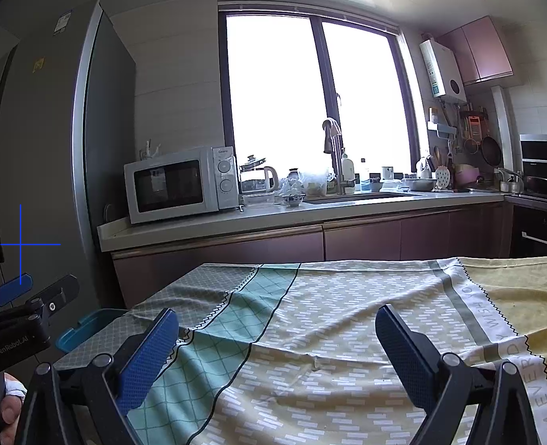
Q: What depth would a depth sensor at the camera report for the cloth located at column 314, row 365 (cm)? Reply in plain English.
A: Around 21.9 centimeters.
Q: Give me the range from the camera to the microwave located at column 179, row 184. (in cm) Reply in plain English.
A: Approximately 88.5 centimeters.
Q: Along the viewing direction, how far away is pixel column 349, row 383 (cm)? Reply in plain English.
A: Roughly 18.0 centimeters from the viewpoint.
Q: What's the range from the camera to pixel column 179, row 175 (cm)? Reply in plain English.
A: Pixel column 179, row 175 sits about 87.9 centimeters away.
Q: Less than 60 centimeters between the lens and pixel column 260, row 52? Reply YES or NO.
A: NO
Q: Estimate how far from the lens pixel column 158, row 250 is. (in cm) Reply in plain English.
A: 70.6 centimeters or so.
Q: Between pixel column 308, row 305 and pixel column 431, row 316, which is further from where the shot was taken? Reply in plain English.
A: Pixel column 308, row 305.
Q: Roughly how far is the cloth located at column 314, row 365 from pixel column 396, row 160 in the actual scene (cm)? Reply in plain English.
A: Just about 179.3 centimeters.
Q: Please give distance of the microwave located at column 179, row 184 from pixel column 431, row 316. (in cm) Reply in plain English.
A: About 89.2 centimeters, straight-line.
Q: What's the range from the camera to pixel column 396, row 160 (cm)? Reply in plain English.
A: Roughly 164.4 centimeters.
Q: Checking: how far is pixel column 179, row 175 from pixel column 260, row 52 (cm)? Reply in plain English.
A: It comes to 108.4 centimeters.
